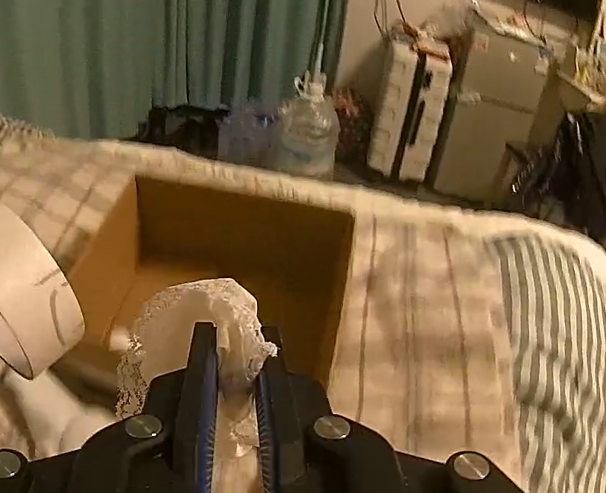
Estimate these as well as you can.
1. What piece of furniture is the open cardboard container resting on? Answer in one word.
Bed
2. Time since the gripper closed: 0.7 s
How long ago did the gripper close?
The gripper closed 0.7 s ago.
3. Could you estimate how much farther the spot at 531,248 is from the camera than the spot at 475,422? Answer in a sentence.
How much farther the spot at 531,248 is than the spot at 475,422 from the camera: 15 centimeters.
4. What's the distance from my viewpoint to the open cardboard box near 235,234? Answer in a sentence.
The range from the camera to the open cardboard box near 235,234 is 46 centimeters.
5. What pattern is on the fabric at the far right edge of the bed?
It has grey and white stripes.
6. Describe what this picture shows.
A black two-jawed gripper holds a piece of white lacy material by an open box on a bed, with a suitcase, a large clear bottle and green curtains in the background.
